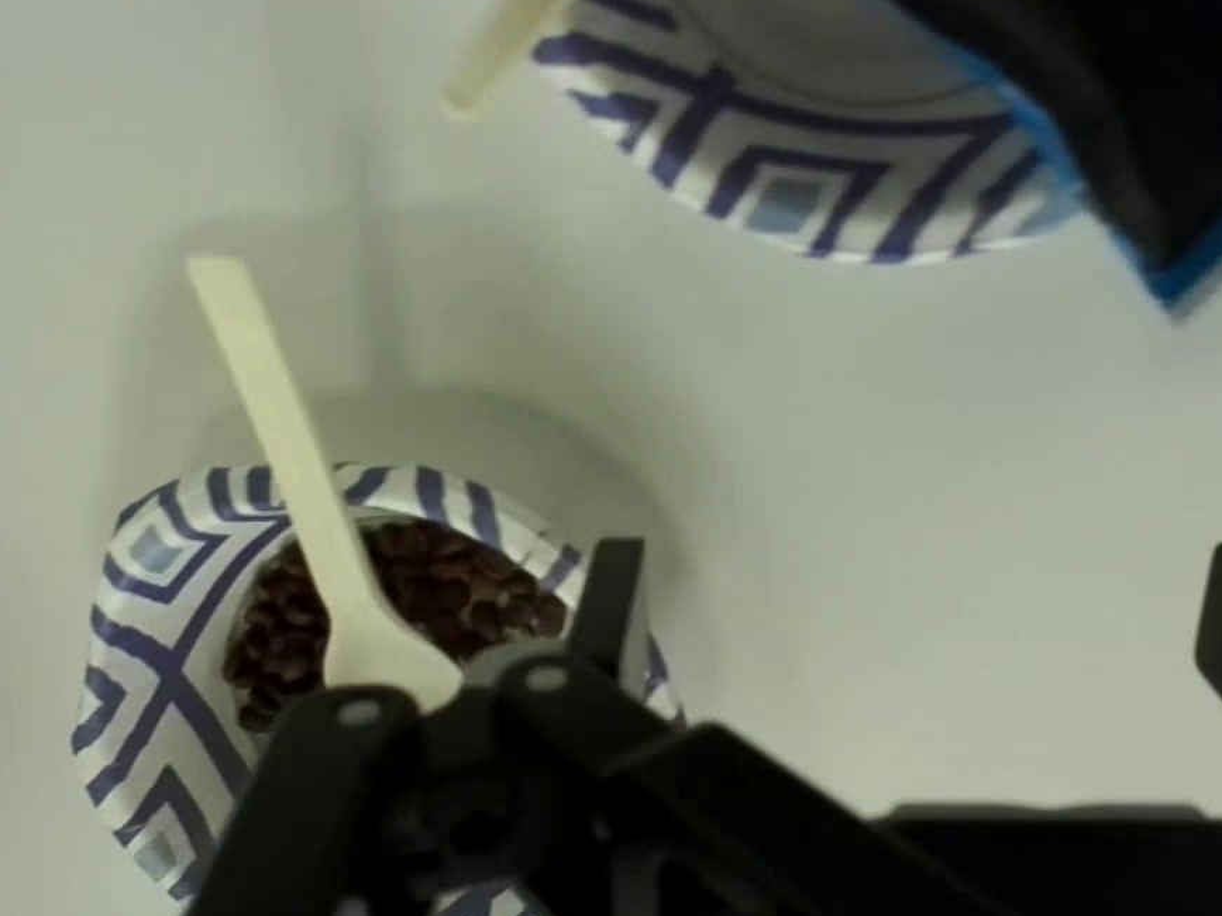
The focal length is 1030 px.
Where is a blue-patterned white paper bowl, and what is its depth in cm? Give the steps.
Position in the image: (911, 181)
Edges: (543, 39), (1052, 228)
Apparent span = sqrt((1052 - 543)**2 + (228 - 39)**2) = 543 px
True span ~ 9.4 cm
Distance = focal length * true span / apparent span = 1030 * 9.4 / 543 = 17.8 cm
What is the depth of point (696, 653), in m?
0.261
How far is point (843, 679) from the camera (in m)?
0.260
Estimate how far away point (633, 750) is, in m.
0.097
